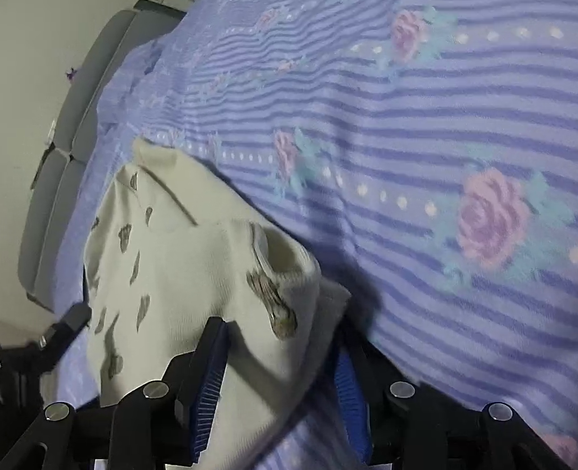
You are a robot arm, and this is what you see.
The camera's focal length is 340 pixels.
1. What's the spatial distance between the bedspread at (493, 130) and the spot at pixel (16, 343) (cm)? Roughly is fine. Return JSON.
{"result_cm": 252}
2. What's the spatial distance between the grey padded panel at (73, 167) and the spot at pixel (325, 410) (cm)? Roughly is fine. Return JSON.
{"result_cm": 183}
3. What's the spatial distance between the spot at pixel (277, 325) and the spot at pixel (179, 93) (cm)? Roughly is fine. Return JSON.
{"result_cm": 28}
4. What's the spatial distance between the spot at pixel (298, 411) and the spot at pixel (109, 70) (cm)? Roughly is fine. Return JSON.
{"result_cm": 182}
5. Tell me if the grey padded panel at (73, 167) is farther away than the bedspread at (493, 130). Return JSON.
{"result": true}
